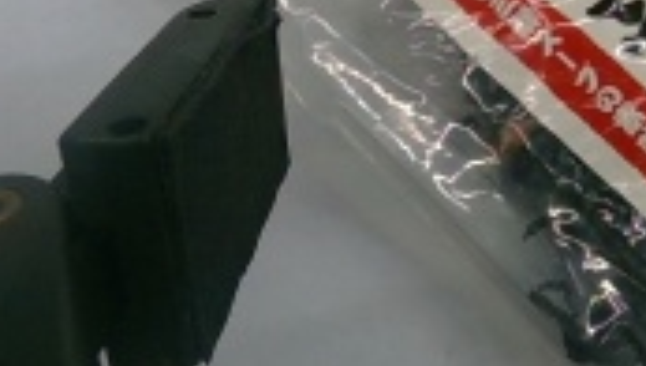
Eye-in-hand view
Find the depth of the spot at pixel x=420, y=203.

6.5 inches

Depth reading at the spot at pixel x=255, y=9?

4.0 inches

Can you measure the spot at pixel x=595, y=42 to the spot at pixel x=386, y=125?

1.8 inches

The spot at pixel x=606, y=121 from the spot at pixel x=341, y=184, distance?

2.1 inches

